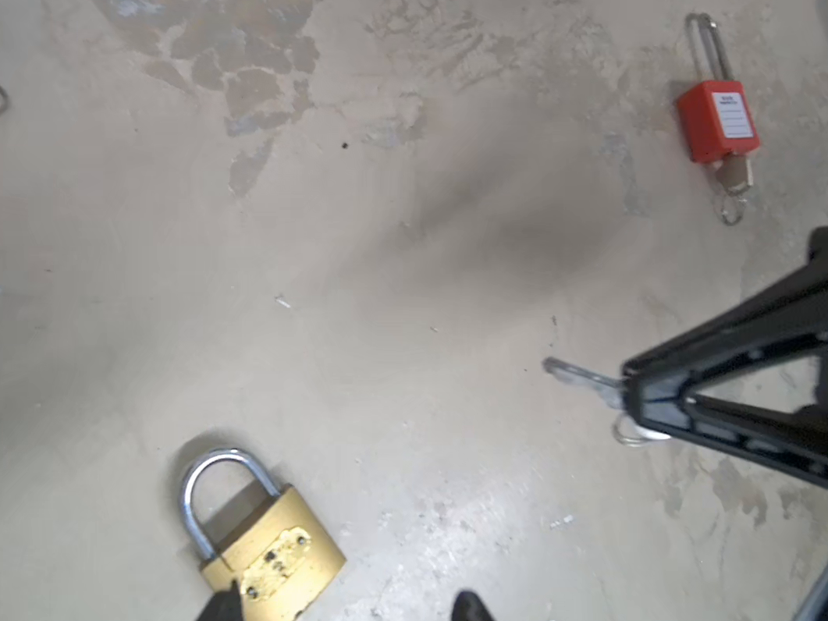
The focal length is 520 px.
left or right: which way does the brass padlock at (281, 562) go to reach the small plastic padlock at (718, 126)? Return JSON. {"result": "right"}
With the small plastic padlock at (718, 126) as the fixed target, is the brass padlock at (281, 562) moved down or up in the image? Return JSON. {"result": "up"}
To end up at the small plastic padlock at (718, 126), does the brass padlock at (281, 562) have to move farther from the camera or closer to it? Return JSON. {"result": "farther"}
